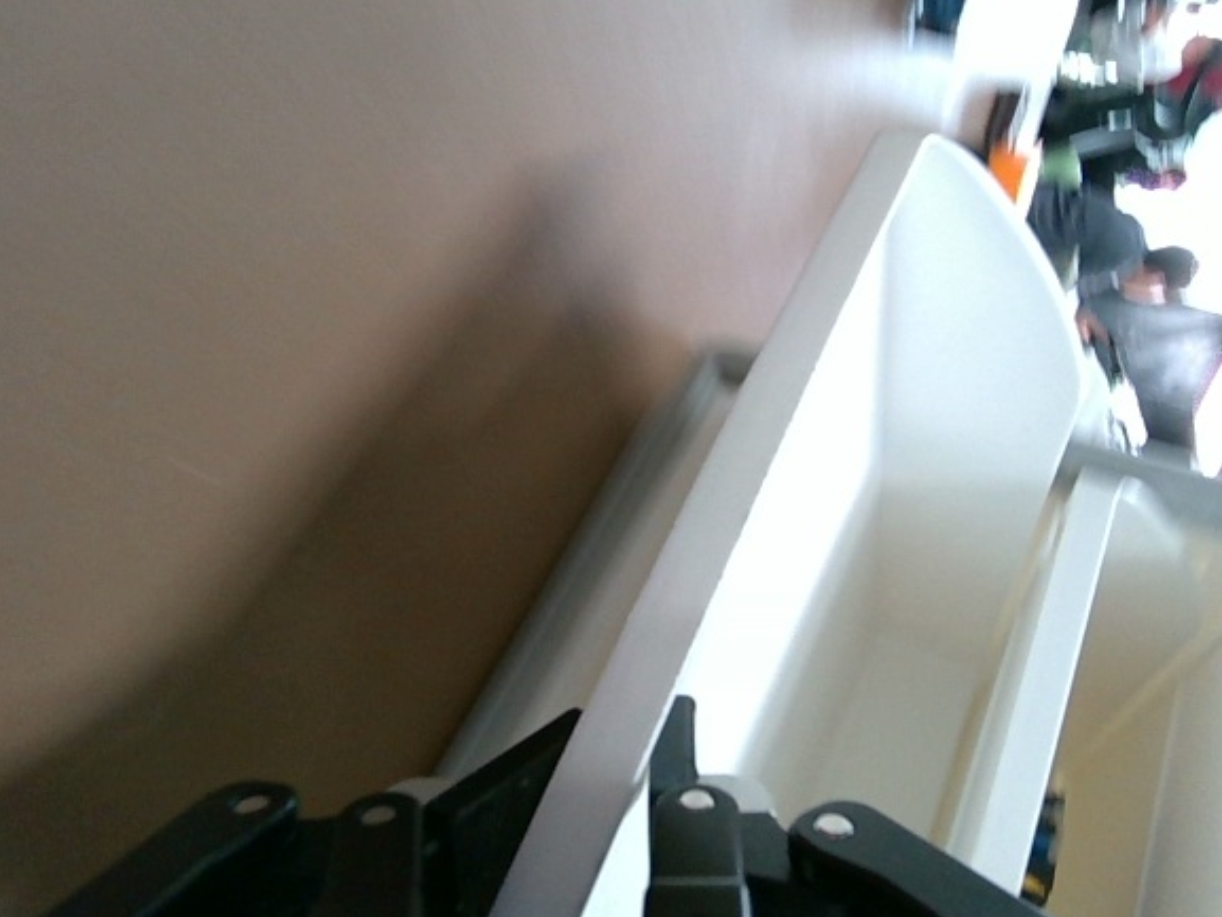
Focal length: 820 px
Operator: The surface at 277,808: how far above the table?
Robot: Approximately 5.1 centimeters.
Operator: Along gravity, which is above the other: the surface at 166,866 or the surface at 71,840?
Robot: The surface at 166,866.
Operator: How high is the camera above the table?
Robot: Approximately 12.3 centimeters.
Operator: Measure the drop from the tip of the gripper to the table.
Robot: Approximately 7.1 centimeters.
